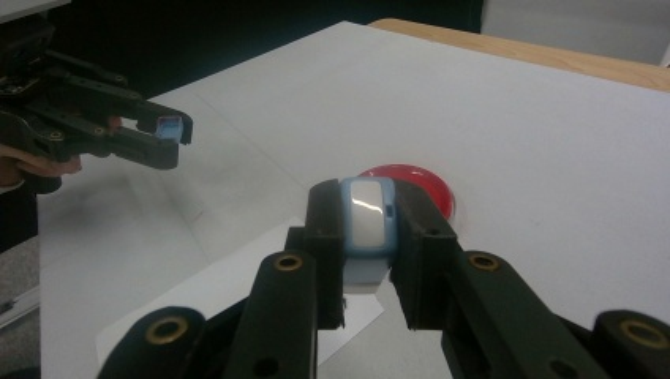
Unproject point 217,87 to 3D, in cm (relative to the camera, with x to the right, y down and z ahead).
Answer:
(-15.9, -13.8, 46.5)

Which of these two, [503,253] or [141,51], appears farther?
[141,51]

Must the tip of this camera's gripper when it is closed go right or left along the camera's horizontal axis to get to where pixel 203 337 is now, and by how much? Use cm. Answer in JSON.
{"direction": "left", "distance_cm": 3.0}

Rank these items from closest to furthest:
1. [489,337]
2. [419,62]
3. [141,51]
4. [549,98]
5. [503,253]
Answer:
1. [489,337]
2. [503,253]
3. [549,98]
4. [419,62]
5. [141,51]

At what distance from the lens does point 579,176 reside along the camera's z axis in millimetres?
243

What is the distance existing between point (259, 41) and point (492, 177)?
0.638 metres

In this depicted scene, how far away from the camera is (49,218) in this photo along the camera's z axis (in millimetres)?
307

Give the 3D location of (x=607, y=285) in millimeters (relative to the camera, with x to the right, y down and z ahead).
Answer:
(146, 51, 182)

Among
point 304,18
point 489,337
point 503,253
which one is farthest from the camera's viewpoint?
point 304,18

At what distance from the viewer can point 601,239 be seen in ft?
0.666

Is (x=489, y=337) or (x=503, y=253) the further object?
(x=503, y=253)

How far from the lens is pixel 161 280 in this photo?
0.770ft

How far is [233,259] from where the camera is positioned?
0.239 meters

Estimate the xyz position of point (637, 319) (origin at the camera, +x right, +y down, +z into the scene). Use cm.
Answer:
(5.0, 2.2, 5.6)

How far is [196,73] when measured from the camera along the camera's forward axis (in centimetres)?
67.9

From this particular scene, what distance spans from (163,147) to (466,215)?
0.208m

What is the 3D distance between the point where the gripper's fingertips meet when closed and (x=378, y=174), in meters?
0.148

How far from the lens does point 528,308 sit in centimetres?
5.7

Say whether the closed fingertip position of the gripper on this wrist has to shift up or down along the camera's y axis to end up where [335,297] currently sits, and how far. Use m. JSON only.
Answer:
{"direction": "down", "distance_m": 0.018}

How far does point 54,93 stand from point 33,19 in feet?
0.157

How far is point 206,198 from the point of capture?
295 millimetres

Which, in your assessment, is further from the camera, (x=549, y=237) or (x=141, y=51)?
(x=141, y=51)

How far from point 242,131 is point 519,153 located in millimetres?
266

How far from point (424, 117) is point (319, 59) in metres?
0.218

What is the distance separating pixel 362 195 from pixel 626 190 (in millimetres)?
230

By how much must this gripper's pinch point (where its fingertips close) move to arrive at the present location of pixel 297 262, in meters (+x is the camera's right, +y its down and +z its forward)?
(-0.016, 0.009, -0.042)

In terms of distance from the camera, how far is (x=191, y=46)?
652 mm
